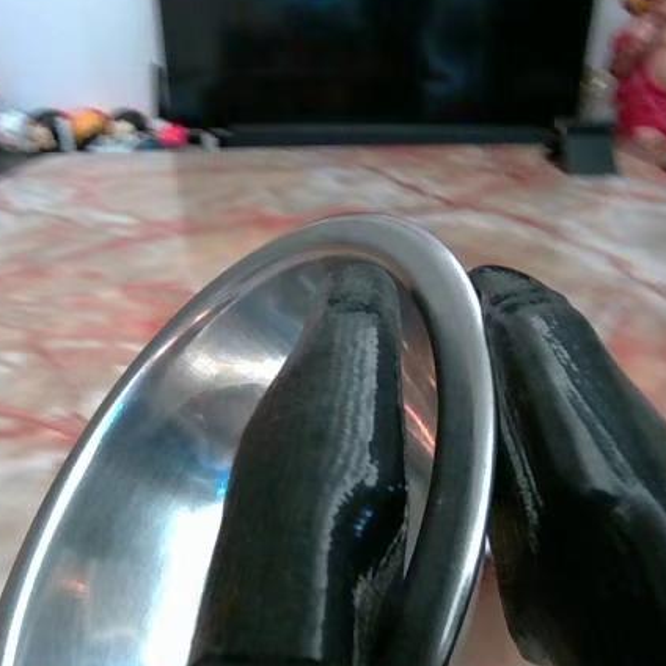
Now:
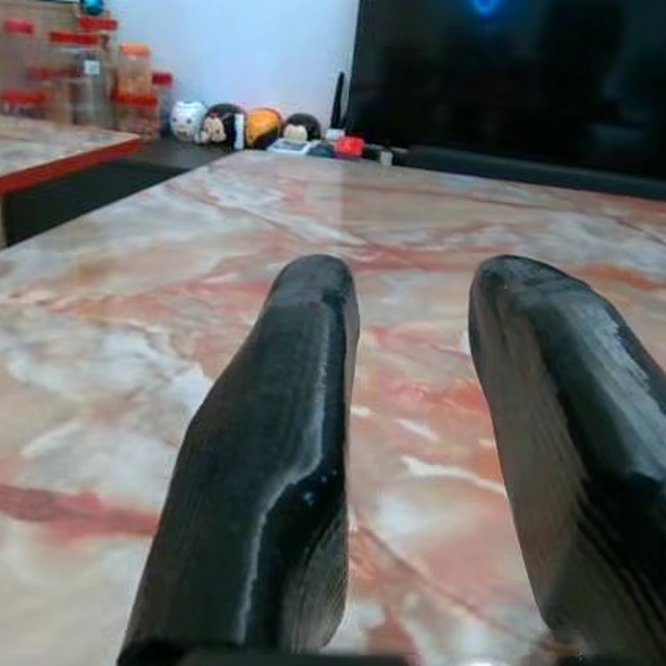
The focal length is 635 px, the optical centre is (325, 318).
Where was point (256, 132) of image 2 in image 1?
[84, 134]
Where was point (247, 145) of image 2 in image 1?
[78, 147]
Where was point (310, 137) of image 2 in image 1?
[136, 130]
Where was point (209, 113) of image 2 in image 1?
[31, 121]
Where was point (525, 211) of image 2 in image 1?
[293, 173]
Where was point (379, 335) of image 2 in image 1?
[125, 290]
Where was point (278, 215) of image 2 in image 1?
[67, 210]
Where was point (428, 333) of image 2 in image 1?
[172, 282]
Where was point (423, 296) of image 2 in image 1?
[173, 255]
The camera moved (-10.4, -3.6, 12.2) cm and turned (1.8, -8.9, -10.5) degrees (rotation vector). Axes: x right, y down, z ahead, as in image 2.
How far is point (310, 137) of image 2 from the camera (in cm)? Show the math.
Match in image 1: (136, 130)
Lens distortion: small
With the camera's turn undone = (136, 130) rotated by (-1.8, 8.9, 10.5) degrees = (274, 135)
Shift in x = 274 - 310 = -36 px
Pixels from centre = 274 - 325 = -51 px
Depth = (focal length * move right - pixels from centre * move ahead) / shift = (635 * (-10.4) - (-51) * 12.2) / (-36) = (-6604 - (-622.2)) / (-36) = -5981.8 / (-36) = 166.2 cm
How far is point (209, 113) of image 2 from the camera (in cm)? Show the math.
Match in image 1: (31, 121)
Lens distortion: small
With the camera's turn undone = (31, 121) rotated by (-1.8, 8.9, 10.5) degrees = (181, 114)
Shift in x = 181 - 209 = -28 px
Pixels from centre = 181 - 325 = -144 px
Depth = (focal length * move right - pixels from centre * move ahead) / shift = (635 * (-10.4) - (-144) * 12.2) / (-28) = (-6604 - (-1756.8)) / (-28) = -4847.2 / (-28) = 173.1 cm
